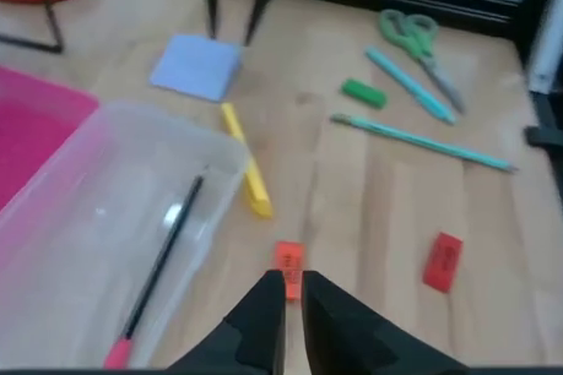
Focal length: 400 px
Relative to the teal pen located at x=431, y=104, is a leftward gripper move in the camera view a move away from or toward it? away from
Sweeping across the picture rightward, which of the orange eraser located at x=288, y=251 or the teal pen located at x=431, y=104 gets touched first? the orange eraser
To drag the red eraser located at x=447, y=248 toward the centre of the photo, which way should it be pulled, left or right? left
A puck slides from the red eraser located at x=447, y=248 horizontally toward the left border of the image. Will it go over the image's central vertical line? yes
